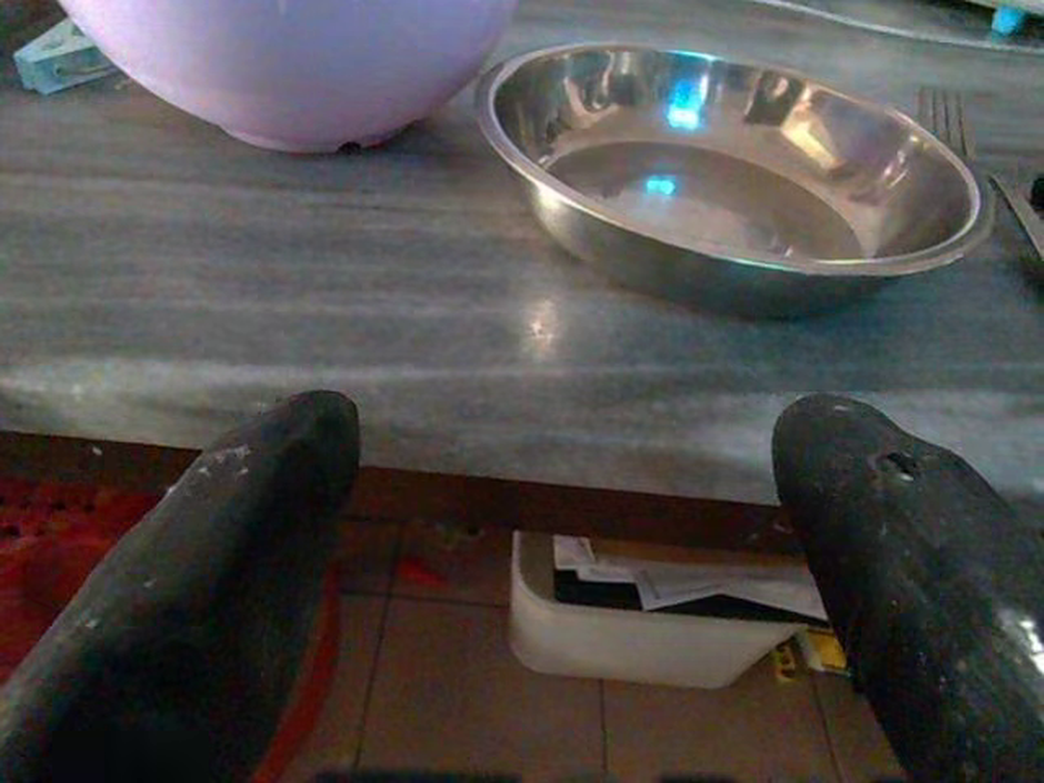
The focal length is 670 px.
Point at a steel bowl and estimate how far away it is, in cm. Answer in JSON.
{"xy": [734, 163], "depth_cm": 24.4}
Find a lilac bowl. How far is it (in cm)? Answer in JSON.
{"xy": [296, 67], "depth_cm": 17.1}
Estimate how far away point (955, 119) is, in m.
0.296
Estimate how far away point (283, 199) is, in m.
0.196
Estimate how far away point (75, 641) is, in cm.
5.6
